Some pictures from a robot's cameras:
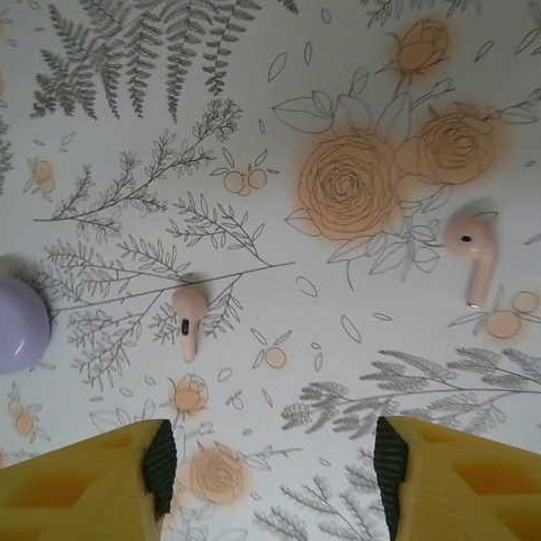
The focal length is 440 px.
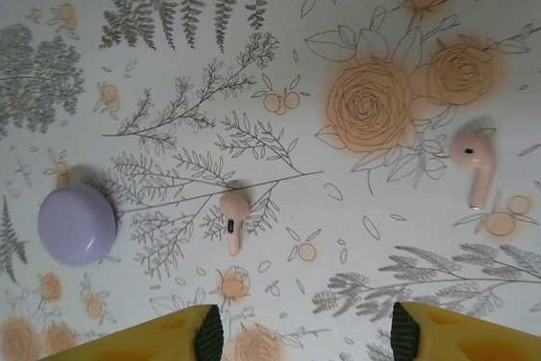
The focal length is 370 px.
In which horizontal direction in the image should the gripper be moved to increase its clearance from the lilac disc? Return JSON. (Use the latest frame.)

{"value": "right"}

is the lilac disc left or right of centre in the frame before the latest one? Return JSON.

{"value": "left"}

